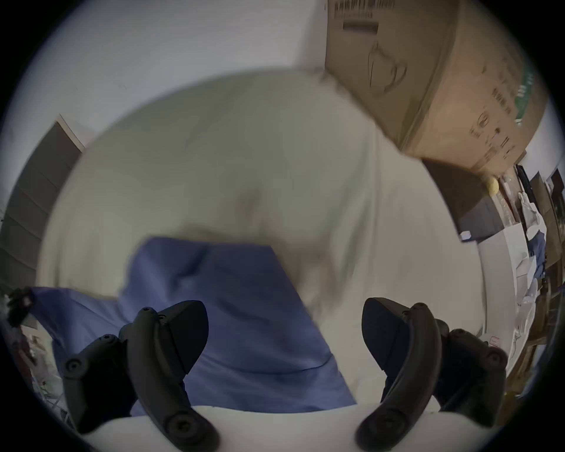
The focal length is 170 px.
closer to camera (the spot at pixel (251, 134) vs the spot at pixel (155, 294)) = spot at pixel (155, 294)
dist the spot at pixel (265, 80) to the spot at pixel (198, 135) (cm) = 28.3
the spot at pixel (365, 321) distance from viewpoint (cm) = 8.7
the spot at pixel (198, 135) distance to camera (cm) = 22.1
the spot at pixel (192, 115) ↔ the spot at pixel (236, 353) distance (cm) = 38.7
